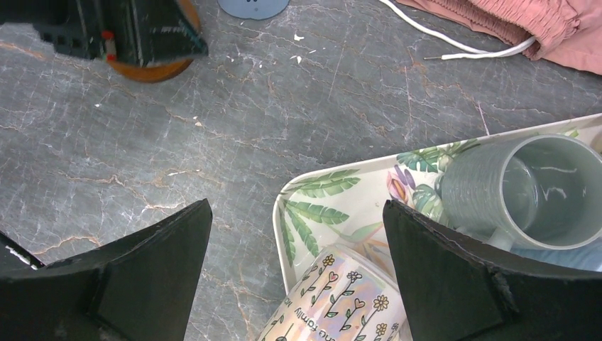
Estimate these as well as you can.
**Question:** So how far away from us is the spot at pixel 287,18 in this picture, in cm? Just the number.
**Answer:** 33.8

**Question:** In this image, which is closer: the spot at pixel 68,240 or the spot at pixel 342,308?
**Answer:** spot at pixel 342,308

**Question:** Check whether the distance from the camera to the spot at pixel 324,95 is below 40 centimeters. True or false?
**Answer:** True

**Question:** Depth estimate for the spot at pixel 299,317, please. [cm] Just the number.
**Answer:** 22.4

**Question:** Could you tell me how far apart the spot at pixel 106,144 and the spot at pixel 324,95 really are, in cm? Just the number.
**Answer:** 23.6

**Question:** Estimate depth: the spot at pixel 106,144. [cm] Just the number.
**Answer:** 32.2

